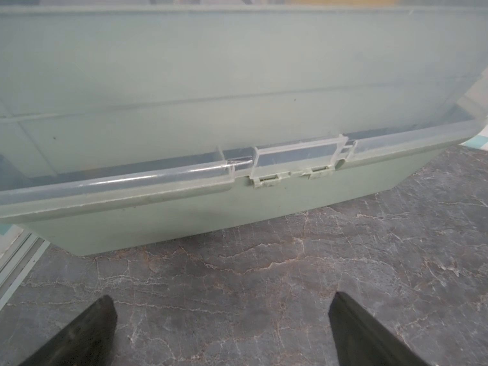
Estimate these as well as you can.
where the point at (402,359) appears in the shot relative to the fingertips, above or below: Below.
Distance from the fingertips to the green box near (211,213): 10.7 centimetres.
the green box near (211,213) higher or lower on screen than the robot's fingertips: Higher.
